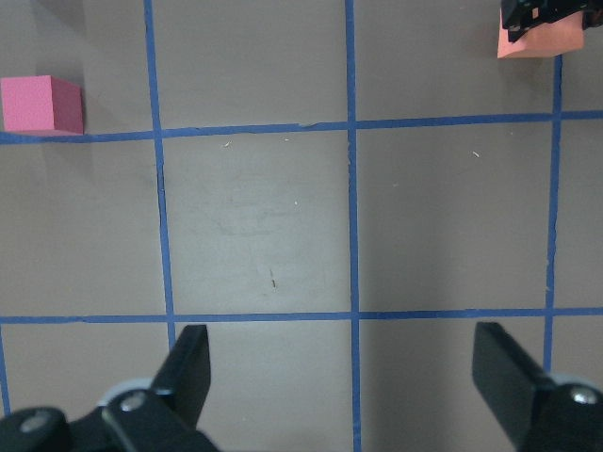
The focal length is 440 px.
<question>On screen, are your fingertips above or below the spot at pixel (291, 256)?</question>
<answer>below</answer>
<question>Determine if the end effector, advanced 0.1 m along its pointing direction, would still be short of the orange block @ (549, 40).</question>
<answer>yes</answer>
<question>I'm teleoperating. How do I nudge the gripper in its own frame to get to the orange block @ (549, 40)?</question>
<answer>right by 23 cm, then up by 16 cm, then forward by 33 cm</answer>
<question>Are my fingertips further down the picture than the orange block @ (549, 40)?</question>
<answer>yes</answer>
